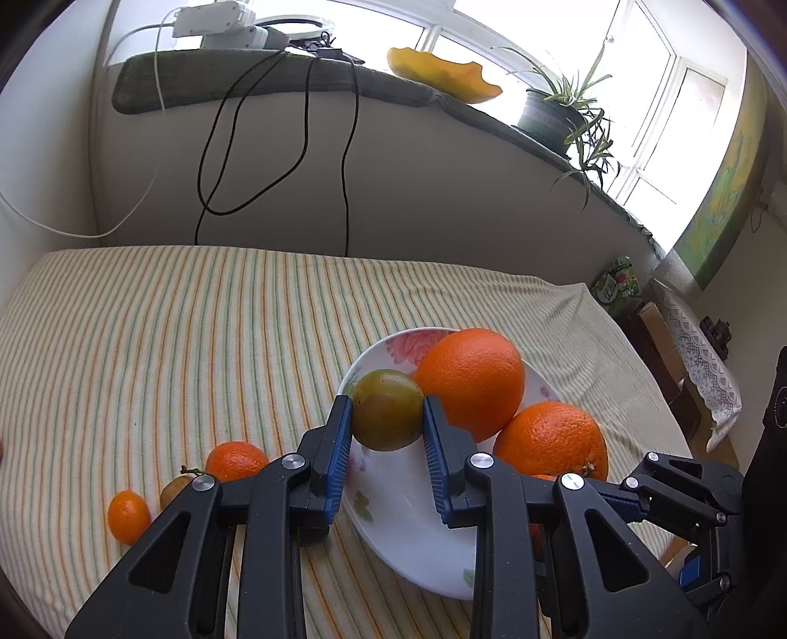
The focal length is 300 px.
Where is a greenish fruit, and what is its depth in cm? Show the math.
Pixel: (386, 400)
Opposite edges: (352, 410), (422, 410)
Span in pixels = 422 − 352 = 70 px
True span ≈ 2.7 cm
Distance = focal length × true span / span in pixels = 300 × 2.7 / 70 = 11.6 cm
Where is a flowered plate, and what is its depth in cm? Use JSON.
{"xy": [389, 502], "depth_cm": 13.0}
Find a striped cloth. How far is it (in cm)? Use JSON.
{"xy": [137, 358], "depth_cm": 14.8}
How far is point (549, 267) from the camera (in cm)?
64.9
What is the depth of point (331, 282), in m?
0.262
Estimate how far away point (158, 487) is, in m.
0.106
